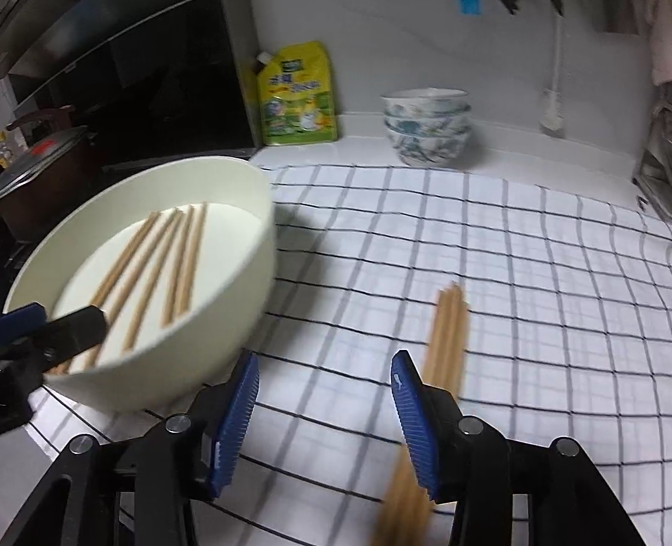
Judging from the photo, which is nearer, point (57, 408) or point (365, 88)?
point (57, 408)

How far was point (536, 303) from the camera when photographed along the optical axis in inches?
9.97

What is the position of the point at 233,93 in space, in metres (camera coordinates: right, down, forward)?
(-0.163, -0.292, 0.473)

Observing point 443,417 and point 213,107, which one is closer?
point 443,417

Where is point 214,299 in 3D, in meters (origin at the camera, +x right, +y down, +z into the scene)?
(-0.070, 0.015, 0.185)

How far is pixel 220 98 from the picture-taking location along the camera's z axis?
48.5cm

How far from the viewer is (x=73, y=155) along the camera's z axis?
331mm

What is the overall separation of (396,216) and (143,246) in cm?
28.2

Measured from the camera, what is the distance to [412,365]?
0.110 metres

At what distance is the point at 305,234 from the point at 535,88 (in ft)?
1.379

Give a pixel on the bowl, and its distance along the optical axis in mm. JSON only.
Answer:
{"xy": [213, 326], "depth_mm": 197}

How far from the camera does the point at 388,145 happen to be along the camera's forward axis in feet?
1.645

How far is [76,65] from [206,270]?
672 millimetres

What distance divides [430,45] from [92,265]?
0.550 metres

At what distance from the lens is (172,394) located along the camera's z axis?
205 mm

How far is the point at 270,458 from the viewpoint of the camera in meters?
0.186

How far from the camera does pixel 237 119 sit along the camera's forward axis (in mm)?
505

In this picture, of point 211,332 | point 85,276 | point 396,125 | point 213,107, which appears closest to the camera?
point 211,332
